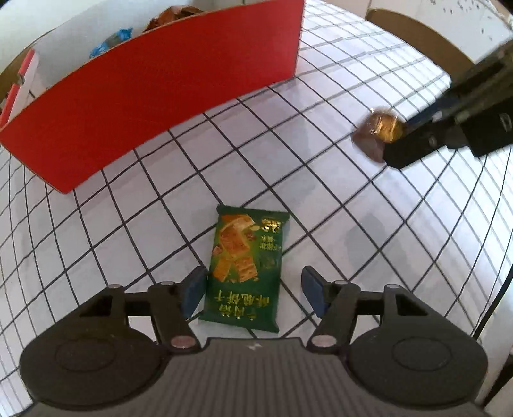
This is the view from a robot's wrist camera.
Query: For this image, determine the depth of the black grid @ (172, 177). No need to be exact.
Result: roughly 19 centimetres
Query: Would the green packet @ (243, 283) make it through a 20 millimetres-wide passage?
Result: no
